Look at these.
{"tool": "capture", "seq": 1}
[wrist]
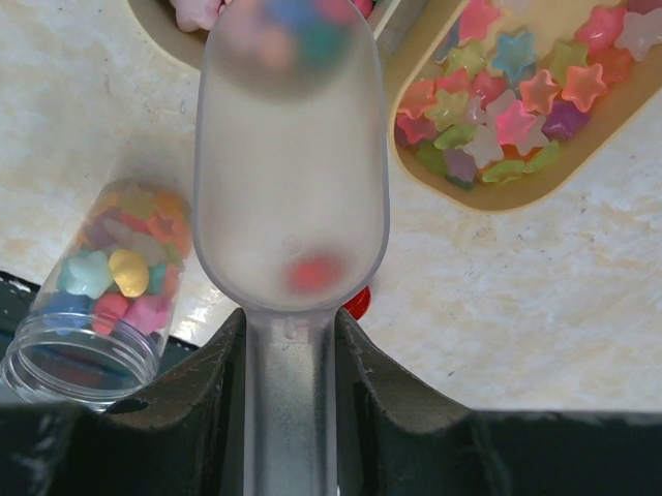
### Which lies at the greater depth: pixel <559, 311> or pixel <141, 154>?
pixel <559, 311>

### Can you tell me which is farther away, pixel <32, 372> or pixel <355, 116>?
pixel <32, 372>

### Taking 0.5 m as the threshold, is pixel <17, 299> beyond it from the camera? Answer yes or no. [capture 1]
no

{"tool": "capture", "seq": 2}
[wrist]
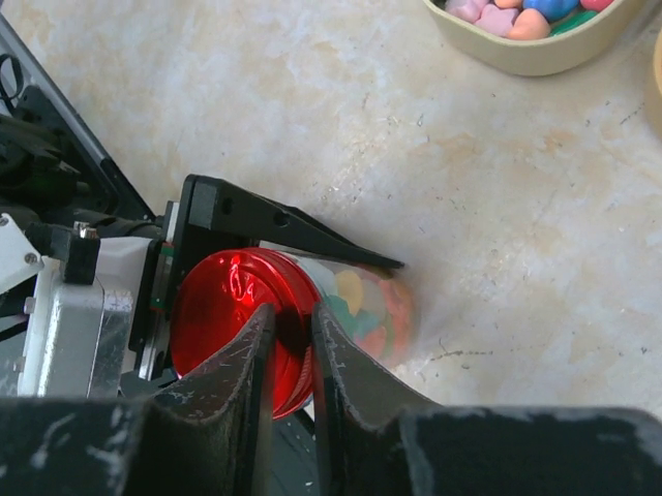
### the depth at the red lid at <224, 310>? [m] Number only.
0.157

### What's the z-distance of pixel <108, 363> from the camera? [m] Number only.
0.140

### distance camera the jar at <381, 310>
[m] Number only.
0.212

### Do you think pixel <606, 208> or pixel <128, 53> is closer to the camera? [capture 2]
pixel <606, 208>

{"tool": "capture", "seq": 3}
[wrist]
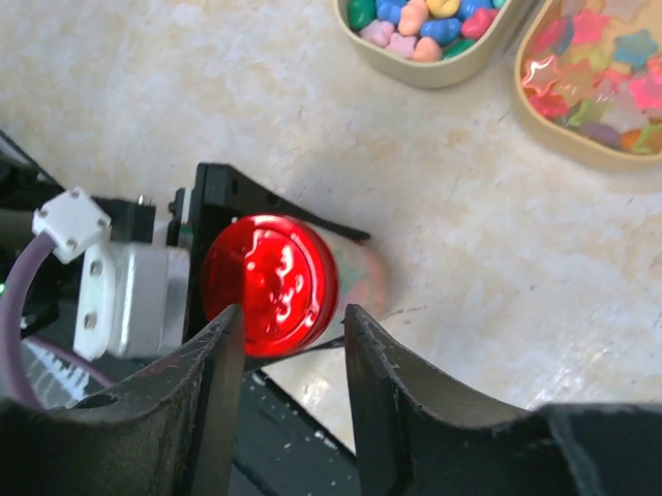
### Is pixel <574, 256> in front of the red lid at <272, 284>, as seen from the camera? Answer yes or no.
no

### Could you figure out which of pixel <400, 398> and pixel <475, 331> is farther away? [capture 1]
pixel <475, 331>

